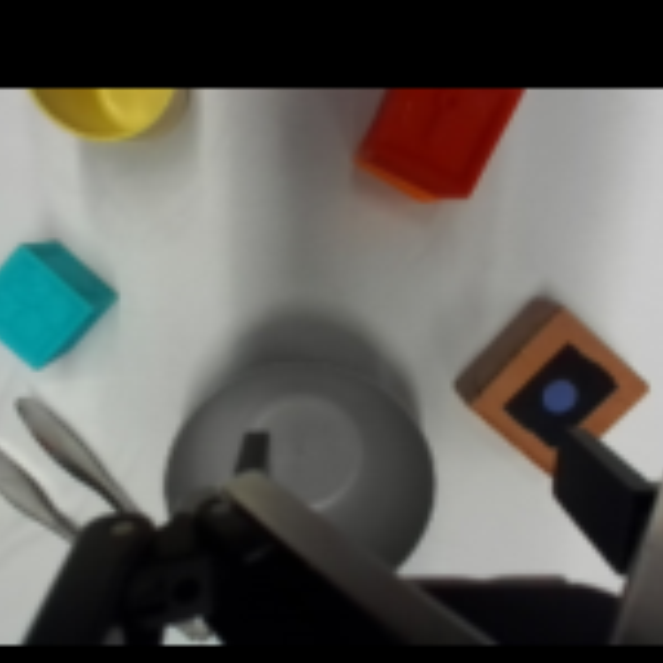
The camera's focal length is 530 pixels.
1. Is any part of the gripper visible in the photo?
Yes, dark parts of the gripper show along the bottom of the view.
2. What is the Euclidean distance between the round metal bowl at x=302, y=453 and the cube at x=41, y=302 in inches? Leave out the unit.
8.0
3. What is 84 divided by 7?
84 divided by 7 is 12.
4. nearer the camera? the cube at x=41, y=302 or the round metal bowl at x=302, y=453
cube
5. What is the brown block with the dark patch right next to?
A black gripper finger
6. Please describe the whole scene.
A grey bowl sits on a white surface, with a teal block and two metal utensil-like pieces on the left and a brown block with a dark patch and a blue dot on the right. A yellow round container and a red box-like object are partly cut off at the top. Dark gripper parts cover much of the bottom.
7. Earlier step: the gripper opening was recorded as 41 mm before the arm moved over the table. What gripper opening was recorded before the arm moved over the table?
The recorded gripper opening was 41 mm.
